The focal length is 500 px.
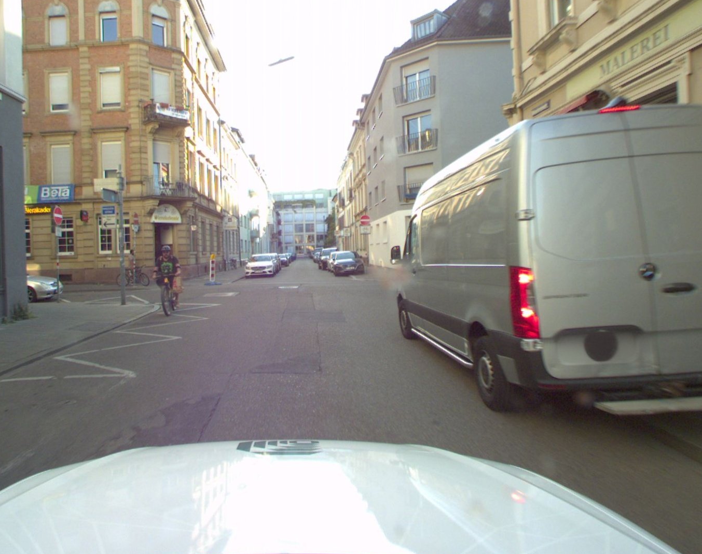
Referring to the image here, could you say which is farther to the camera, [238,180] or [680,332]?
[238,180]

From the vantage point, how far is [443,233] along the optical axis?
623cm

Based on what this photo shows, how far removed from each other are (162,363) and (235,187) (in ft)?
144

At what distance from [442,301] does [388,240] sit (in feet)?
81.8

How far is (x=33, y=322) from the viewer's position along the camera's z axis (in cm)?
1022

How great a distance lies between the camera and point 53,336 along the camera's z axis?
867 centimetres

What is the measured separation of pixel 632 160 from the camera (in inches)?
172

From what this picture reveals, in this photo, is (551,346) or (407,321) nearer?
(551,346)

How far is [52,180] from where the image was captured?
80.6ft

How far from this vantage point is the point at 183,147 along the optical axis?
26676mm

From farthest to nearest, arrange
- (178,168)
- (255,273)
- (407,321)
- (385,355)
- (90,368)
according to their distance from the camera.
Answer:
(255,273) > (178,168) > (407,321) > (385,355) > (90,368)

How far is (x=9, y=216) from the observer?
33.3ft

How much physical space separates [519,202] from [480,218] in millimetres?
723

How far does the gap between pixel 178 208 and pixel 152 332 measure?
18.8 m

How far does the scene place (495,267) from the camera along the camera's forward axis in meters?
4.80

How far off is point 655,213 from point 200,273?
28.0 m

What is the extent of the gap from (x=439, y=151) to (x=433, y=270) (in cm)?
2069

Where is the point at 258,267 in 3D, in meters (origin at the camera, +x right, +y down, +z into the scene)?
(-5.82, -0.59, 30.48)

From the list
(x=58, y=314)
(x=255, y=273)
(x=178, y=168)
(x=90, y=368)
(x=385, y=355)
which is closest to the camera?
(x=90, y=368)

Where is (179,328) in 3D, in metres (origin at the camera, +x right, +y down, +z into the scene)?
(-3.47, 1.02, 9.72)

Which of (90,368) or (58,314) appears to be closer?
(90,368)

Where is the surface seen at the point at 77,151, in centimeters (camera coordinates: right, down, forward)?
(-1456, -660, 2449)

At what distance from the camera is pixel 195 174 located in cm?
2946
